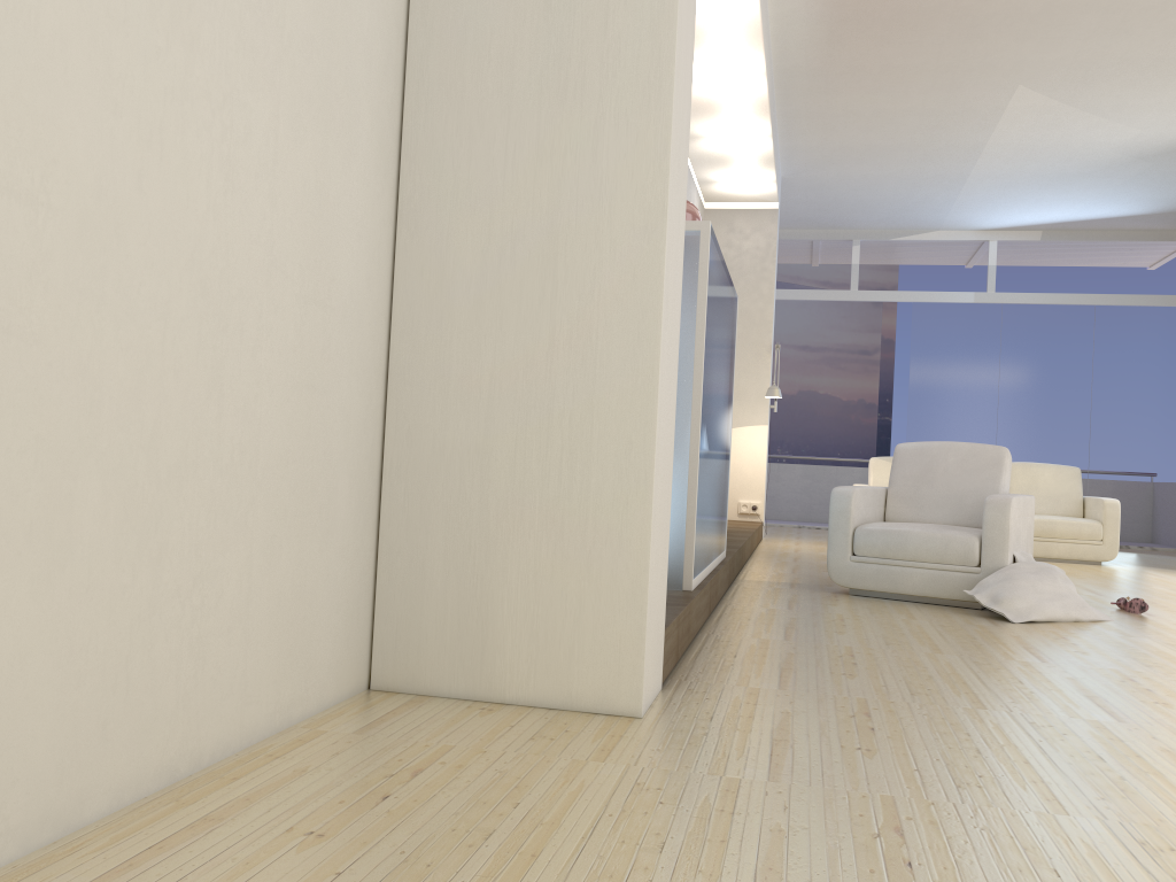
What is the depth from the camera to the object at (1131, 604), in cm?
532.9
